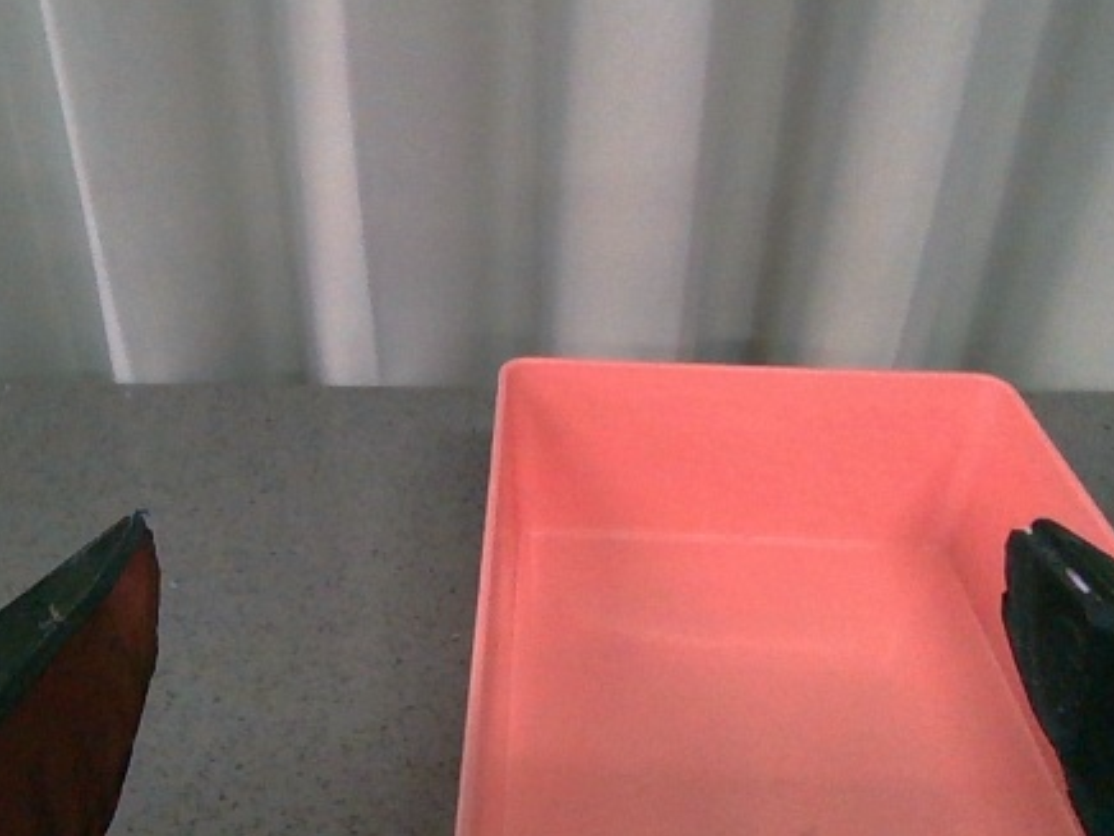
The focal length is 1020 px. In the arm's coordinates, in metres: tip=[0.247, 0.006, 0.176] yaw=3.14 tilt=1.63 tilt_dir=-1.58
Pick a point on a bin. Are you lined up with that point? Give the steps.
Bin: pixel (765, 663)
Spot straight below the gripper: below the picture
Error right in the picture ≈ 0.118 m
Error up in the picture ≈ 0.269 m
Picture right, in the arm's axes = (cos(yaw), sin(yaw)) = (cos(3.14), sin(3.14)) = (-1.000, 0.002)
Picture up, in the arm's axes = (-sin(yaw), cos(yaw)) = (-0.002, -1.000)
Move = error right * picture right + error up * picture up = 0.118 * (-1.000, 0.002) + 0.269 * (-0.002, -1.000) = (-0.119, -0.269) m
New position = tip + move = (0.247, 0.006) + (-0.119, -0.269) = (0.128, -0.263) m
Distance to move = sqrt((-0.119)^2 + (-0.269)^2) = 0.294 m
Lined up (within 0.02 m)? 0.294 >= 0.02, so no
